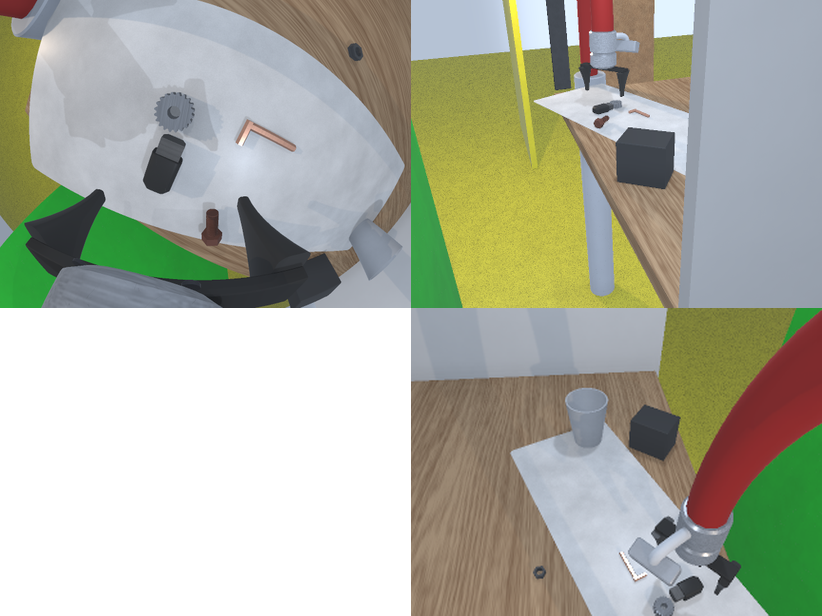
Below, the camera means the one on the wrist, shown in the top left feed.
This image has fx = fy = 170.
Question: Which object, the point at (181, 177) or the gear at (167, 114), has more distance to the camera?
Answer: Between the point at (181, 177) and the gear at (167, 114), the one lying at greater depth is the point at (181, 177).

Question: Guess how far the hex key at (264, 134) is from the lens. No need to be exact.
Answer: The camera's distance to the hex key at (264, 134) comes out to 5 inches.

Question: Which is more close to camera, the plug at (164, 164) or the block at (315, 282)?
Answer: Of the two, the plug at (164, 164) and the block at (315, 282), the one nearest the camera is the plug.

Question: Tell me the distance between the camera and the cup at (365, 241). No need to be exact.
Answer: From the lens, the cup at (365, 241) is about 6 inches away.

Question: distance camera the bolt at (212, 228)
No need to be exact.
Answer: From the viewpoint of this photo, the bolt at (212, 228) is 6 inches away.

